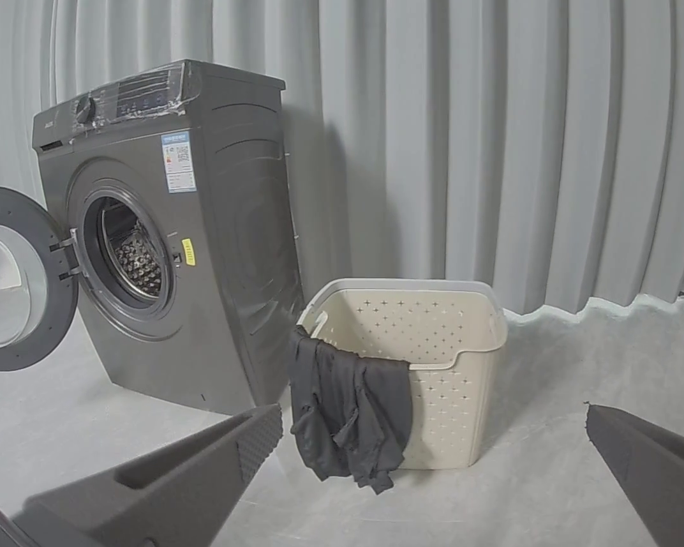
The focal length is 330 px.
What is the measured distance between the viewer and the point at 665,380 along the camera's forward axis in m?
0.669

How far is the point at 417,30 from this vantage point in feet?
2.702

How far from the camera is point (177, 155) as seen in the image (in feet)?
1.959

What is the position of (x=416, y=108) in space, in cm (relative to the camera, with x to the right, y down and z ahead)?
(21.4, -51.4, 93.5)

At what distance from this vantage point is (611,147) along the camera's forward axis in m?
0.795

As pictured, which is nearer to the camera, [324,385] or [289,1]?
[324,385]

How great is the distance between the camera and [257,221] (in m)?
0.829

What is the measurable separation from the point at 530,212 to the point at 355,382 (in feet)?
2.701

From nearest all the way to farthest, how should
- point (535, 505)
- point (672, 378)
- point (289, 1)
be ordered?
point (535, 505) < point (672, 378) < point (289, 1)

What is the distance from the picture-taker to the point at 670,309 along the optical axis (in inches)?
36.95

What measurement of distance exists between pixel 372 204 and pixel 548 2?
88.0 centimetres

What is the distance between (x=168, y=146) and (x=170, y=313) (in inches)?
15.20

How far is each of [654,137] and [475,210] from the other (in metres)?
0.695

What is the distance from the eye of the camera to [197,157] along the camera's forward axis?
599mm

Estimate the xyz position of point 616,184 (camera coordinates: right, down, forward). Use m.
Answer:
(0.932, -0.300, 0.855)

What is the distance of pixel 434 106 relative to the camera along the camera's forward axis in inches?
35.86

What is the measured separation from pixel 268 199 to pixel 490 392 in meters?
0.697

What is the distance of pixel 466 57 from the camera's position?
0.827 meters

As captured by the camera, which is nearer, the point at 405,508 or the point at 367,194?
the point at 405,508

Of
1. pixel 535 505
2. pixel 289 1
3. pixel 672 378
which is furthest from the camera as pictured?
pixel 289 1

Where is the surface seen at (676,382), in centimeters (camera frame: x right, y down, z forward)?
(96.2, 36.8, 64.5)

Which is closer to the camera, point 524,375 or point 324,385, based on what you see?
point 324,385

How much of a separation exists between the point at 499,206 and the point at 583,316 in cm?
56.6
